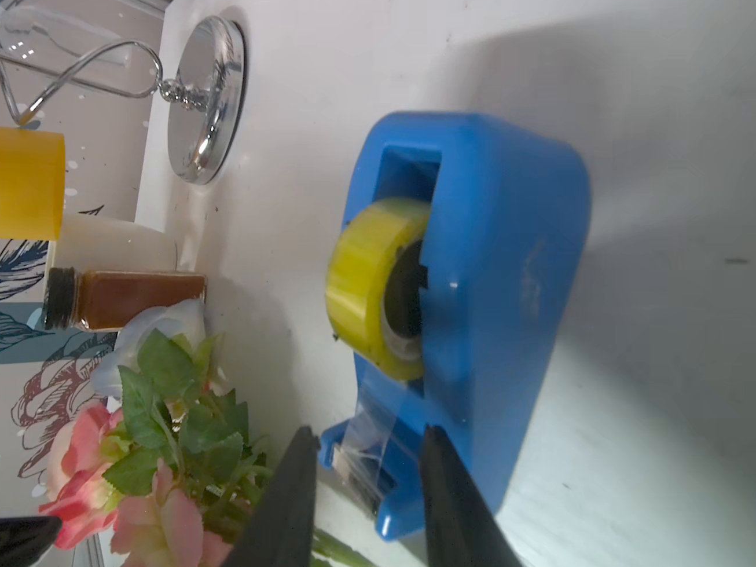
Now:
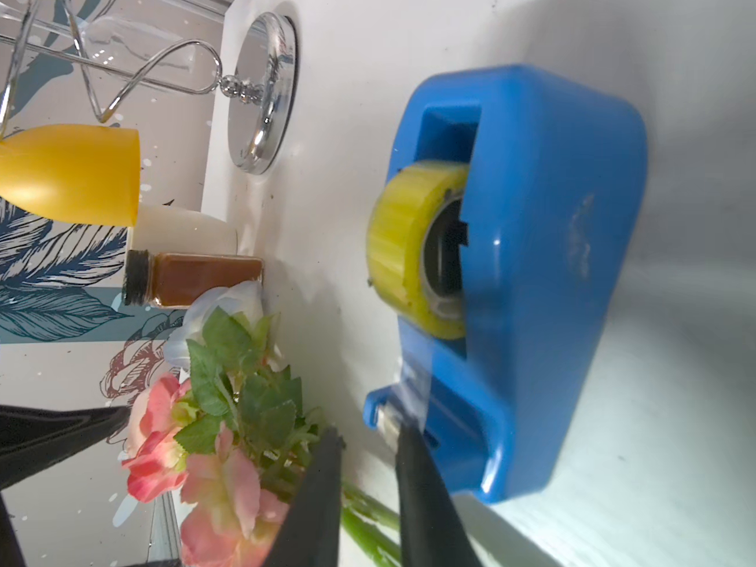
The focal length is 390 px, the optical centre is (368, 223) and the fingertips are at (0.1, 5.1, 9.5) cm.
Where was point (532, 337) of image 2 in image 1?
[488, 374]
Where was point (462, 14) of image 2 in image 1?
[416, 44]
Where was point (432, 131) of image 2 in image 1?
[391, 167]
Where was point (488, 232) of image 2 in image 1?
[447, 276]
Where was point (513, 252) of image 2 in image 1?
[471, 295]
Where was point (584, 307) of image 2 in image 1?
[533, 344]
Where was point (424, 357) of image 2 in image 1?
[383, 396]
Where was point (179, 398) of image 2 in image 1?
[109, 431]
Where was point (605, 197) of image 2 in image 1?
[553, 240]
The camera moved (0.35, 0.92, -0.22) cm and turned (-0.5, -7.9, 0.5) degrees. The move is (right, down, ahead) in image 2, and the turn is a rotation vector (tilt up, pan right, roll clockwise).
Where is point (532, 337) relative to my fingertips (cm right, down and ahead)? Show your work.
Same point in image 1: (488, 374)
Lens distortion: small
Corrected for the turn = (488, 374) rotated by (0.5, 7.9, -0.5) degrees = (551, 377)
Parallax in y = 377 − 337 = 40 px
Pixels from centre = 377 − 223 = 154 px
Depth = (focal length × move down − pixels from centre × move ahead) / parallax = (390 × 0.92 − 154 × (-0.22)) / 40 = (358.8 − (-33.88)) / 40 = 392.68 / 40 = 9.8 cm
Right of the camera ≈ 4.1 cm
Down from the camera ≈ 2.7 cm
Offset = (right, down, depth) − fingertips = (4.1, 2.7, 9.8) − (0.1, 5.1, 9.5) = (4.0, -2.4, 0.3) cm
Would closing now pinch that exact spot? no
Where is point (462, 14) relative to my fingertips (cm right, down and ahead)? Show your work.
Same point in image 1: (416, 44)
Lens distortion: small, but non-square pixels can throw off triangulation
Estimated depth ≈ 17.5 cm
Right of the camera ≈ 4.2 cm
Down from the camera ≈ -8.8 cm
Offset = (right, down, depth) − fingertips = (4.2, -8.8, 17.5) − (0.1, 5.1, 9.5) = (4.1, -13.9, 8.0) cm
Would closing now pinch that exact spot? no
